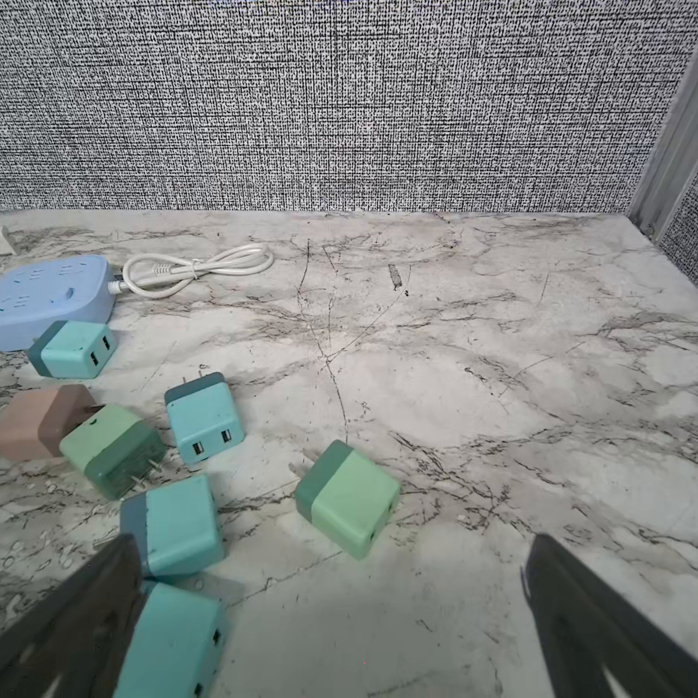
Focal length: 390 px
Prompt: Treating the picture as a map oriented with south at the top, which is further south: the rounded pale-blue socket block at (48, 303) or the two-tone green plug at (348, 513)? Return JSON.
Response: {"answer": "the rounded pale-blue socket block"}

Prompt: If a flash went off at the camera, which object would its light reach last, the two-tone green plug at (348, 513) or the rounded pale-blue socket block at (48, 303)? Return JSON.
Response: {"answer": "the rounded pale-blue socket block"}

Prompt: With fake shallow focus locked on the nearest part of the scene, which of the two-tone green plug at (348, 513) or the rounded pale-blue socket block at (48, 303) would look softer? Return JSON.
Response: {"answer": "the rounded pale-blue socket block"}

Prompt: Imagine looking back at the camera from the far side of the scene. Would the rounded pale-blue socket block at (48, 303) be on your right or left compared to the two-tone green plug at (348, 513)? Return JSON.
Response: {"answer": "right"}

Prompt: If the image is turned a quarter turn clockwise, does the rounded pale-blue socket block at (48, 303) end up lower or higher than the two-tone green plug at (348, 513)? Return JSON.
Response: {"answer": "higher"}

